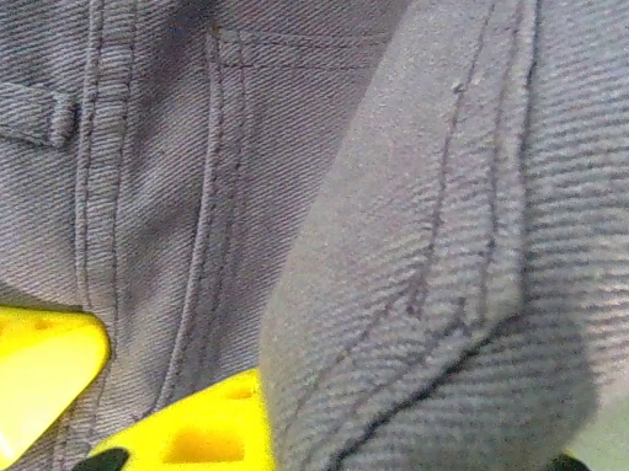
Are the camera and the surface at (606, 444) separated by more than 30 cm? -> Nope
